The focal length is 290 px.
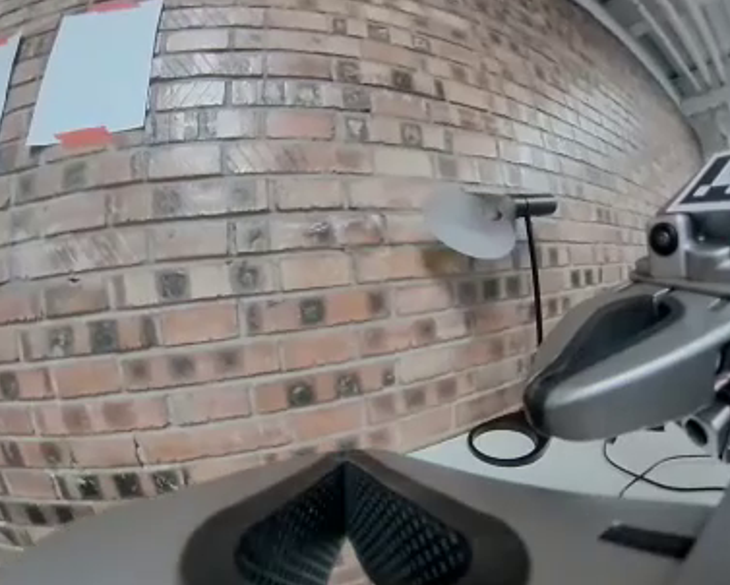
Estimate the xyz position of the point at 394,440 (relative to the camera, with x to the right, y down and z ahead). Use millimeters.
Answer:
(55, 266, 488)

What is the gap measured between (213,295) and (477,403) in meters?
0.529

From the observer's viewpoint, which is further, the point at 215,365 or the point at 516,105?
the point at 516,105

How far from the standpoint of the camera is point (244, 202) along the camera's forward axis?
1.313ft

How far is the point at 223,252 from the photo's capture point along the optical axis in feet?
1.279

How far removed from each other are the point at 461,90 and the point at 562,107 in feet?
1.395

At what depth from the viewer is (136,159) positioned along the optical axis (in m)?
0.338

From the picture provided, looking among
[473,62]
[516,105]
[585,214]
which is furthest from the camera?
[585,214]

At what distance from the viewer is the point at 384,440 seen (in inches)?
18.92

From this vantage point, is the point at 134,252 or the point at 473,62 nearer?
the point at 134,252

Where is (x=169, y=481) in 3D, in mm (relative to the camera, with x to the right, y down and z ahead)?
(-300, 294, 345)

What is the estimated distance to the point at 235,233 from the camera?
39.7 centimetres

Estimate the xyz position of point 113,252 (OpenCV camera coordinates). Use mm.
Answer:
(-354, -60, 329)

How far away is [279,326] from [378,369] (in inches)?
7.02

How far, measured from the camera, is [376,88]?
1.579 feet

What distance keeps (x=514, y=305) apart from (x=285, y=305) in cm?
47.1

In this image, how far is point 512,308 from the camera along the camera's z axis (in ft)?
1.949

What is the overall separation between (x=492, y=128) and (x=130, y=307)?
0.767 metres

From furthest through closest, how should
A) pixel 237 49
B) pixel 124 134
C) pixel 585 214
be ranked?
pixel 585 214 > pixel 237 49 > pixel 124 134

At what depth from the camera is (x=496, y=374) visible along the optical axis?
0.579 m

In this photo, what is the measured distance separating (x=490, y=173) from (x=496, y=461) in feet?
1.820

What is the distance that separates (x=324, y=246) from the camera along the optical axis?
0.445m

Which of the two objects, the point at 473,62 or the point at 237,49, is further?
the point at 473,62
